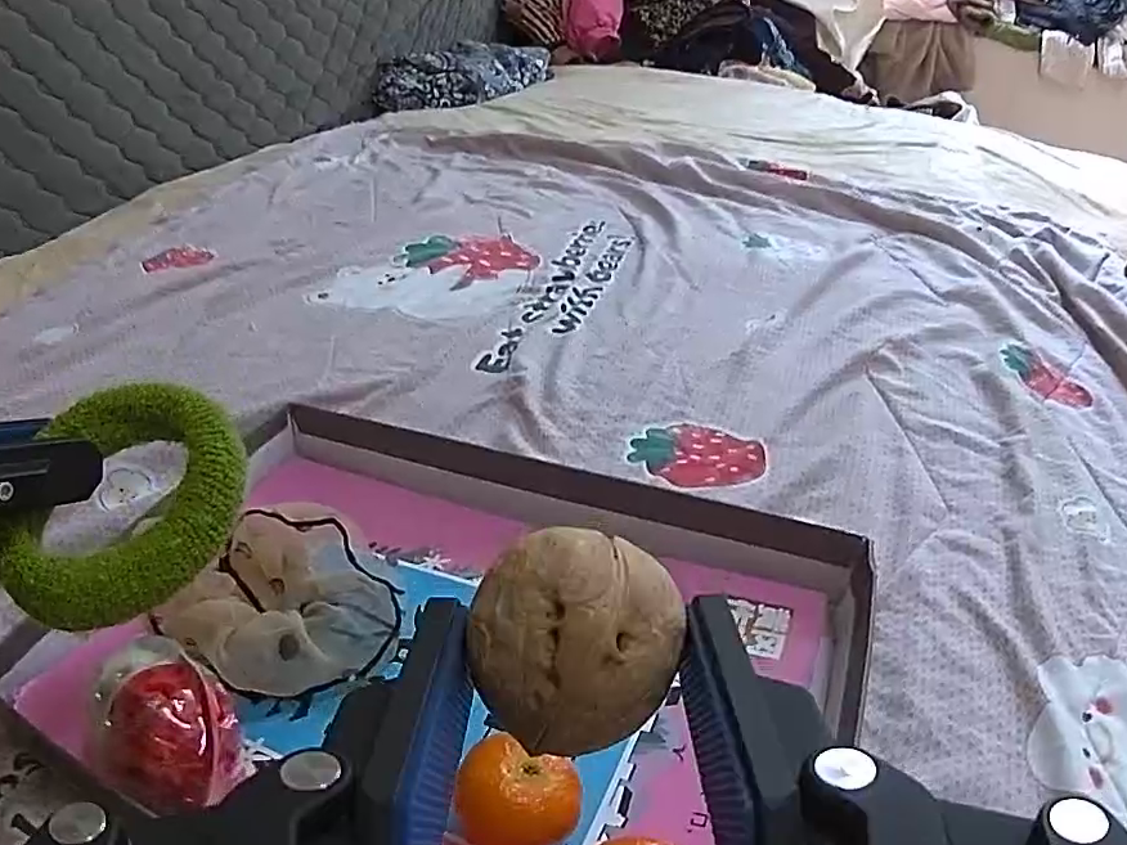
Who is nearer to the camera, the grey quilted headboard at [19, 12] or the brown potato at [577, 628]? the brown potato
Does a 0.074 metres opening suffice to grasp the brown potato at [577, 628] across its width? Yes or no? yes
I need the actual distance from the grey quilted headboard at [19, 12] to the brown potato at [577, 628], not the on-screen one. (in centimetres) 97 centimetres
